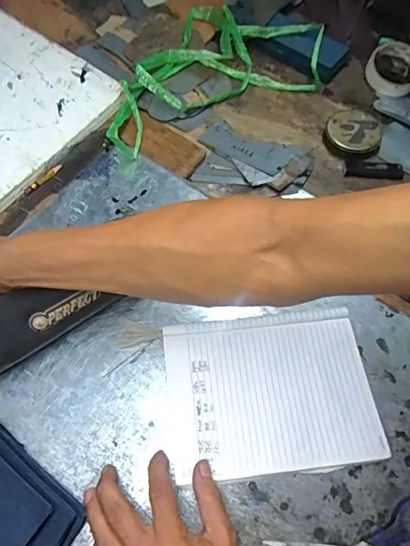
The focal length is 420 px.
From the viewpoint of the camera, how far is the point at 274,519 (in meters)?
0.377

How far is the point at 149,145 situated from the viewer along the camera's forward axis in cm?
56.3

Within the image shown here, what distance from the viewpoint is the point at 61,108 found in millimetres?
554

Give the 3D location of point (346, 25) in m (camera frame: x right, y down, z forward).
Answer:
(0.236, -0.412, 0.693)

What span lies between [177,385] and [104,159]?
0.307 metres

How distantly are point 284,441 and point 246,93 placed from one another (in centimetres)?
49.5

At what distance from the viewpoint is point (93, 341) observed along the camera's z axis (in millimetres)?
443

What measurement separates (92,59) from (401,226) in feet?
1.936

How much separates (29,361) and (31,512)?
147mm

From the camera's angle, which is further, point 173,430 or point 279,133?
point 279,133

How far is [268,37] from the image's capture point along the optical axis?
2.188ft

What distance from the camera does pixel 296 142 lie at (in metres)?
0.599

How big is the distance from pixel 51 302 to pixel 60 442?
133 millimetres

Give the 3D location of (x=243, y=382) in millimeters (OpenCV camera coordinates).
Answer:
(39, 109, 421)

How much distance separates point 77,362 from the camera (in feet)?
1.423

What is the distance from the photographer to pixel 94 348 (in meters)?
0.440

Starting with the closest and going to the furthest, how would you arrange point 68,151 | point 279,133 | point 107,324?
1. point 107,324
2. point 68,151
3. point 279,133

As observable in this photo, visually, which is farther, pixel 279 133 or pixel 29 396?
pixel 279 133

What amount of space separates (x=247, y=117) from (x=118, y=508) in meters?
0.521

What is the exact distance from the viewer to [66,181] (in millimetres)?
531

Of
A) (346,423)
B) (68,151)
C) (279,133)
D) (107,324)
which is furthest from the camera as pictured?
(279,133)

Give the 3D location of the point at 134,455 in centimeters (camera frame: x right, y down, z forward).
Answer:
(-6.7, 17.2, 39.8)
